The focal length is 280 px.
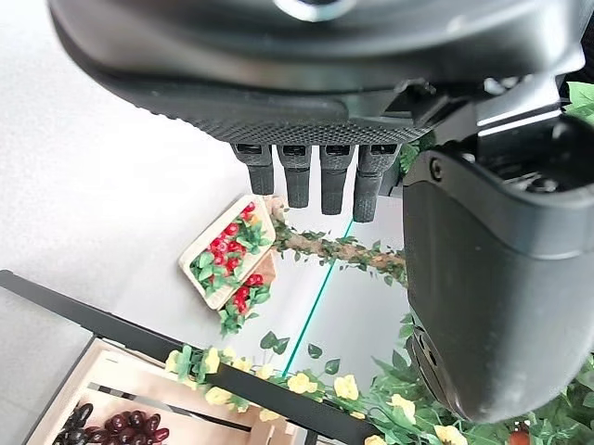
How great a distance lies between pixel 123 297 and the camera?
818 mm

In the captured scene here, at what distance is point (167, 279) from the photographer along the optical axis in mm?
954

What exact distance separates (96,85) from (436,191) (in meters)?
0.83

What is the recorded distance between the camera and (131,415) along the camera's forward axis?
428 mm

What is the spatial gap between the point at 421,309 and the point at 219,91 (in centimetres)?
9.1

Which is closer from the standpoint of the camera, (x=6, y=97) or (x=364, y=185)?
(x=364, y=185)

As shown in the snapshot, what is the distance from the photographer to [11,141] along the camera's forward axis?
526mm

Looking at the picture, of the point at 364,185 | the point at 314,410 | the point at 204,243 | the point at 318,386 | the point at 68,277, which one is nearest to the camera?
the point at 364,185

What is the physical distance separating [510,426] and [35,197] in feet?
3.09

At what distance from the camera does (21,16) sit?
48.9 centimetres

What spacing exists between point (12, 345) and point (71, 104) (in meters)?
0.53

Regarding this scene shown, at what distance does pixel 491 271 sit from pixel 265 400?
35.4 cm

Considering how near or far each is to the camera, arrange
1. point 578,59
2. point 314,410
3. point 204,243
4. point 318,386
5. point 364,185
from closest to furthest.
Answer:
point 578,59 < point 364,185 < point 314,410 < point 318,386 < point 204,243

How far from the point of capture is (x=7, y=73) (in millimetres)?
496

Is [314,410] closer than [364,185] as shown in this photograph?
No

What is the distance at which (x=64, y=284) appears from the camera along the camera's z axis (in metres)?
0.67

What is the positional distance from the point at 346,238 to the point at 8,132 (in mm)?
1159

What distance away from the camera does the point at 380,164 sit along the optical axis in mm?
127

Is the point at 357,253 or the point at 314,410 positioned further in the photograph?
the point at 357,253

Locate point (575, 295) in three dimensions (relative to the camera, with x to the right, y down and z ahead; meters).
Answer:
(0.058, 0.014, 0.062)

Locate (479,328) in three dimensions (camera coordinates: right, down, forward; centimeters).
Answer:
(4.4, 2.5, 7.4)

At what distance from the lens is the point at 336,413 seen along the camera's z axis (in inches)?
12.74

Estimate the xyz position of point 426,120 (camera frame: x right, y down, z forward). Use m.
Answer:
(0.027, -0.026, 0.066)
